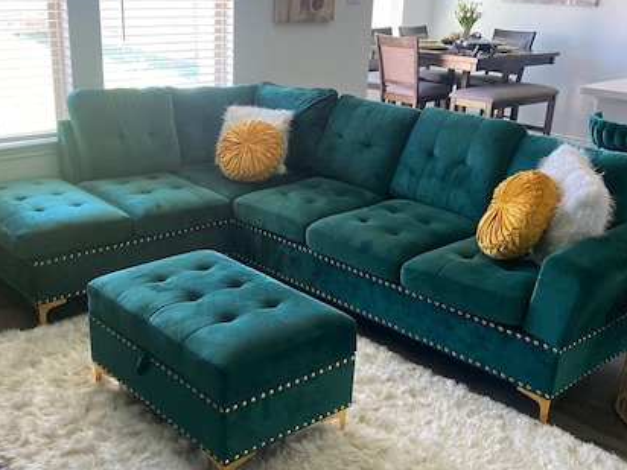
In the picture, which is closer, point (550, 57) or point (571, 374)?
point (571, 374)

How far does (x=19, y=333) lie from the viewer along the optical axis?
114 inches

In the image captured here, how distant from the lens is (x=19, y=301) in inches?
128

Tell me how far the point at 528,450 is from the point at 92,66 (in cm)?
283

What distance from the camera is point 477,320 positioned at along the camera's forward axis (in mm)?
2599

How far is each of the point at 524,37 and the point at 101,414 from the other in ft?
19.5

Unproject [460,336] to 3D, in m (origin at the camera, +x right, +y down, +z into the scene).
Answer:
(0.53, 0.37, 2.66)

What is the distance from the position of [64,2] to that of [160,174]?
3.16 ft

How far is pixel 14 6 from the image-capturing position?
3.52 metres

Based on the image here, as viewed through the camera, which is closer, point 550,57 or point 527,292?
point 527,292

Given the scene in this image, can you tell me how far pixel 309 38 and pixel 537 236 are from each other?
2.65 metres

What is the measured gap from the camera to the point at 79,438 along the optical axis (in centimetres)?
224

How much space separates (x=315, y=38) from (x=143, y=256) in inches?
86.8

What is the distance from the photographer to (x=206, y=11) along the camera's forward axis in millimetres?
4334

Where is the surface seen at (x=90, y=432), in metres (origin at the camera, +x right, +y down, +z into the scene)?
(-0.72, 0.63, 2.27)

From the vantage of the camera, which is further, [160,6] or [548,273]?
[160,6]

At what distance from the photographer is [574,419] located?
8.46 ft

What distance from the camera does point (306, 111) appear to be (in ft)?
12.5

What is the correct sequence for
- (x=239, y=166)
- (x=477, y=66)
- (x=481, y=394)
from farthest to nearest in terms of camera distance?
1. (x=477, y=66)
2. (x=239, y=166)
3. (x=481, y=394)

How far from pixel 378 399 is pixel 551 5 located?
5.87m

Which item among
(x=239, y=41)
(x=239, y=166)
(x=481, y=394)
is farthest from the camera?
(x=239, y=41)

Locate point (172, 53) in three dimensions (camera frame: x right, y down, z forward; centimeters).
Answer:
(-82, -105, 425)

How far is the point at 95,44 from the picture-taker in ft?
12.4
